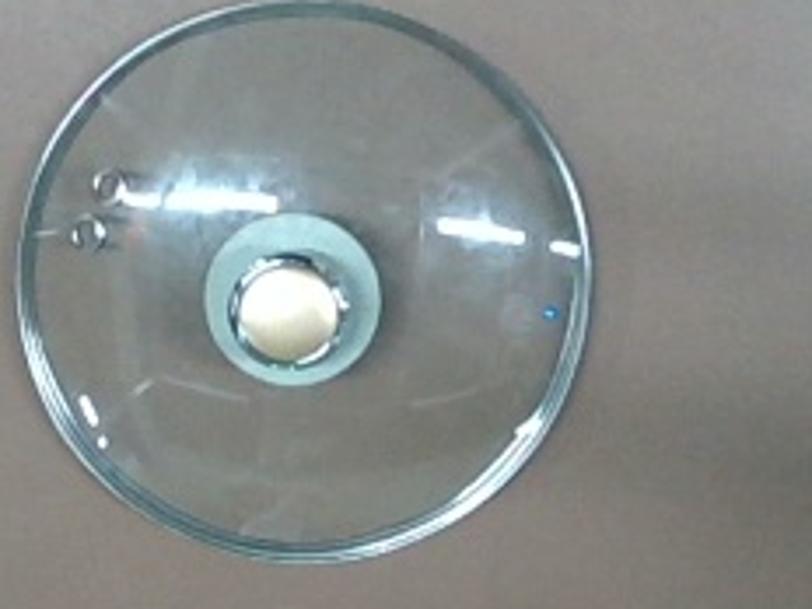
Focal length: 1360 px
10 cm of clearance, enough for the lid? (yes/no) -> No
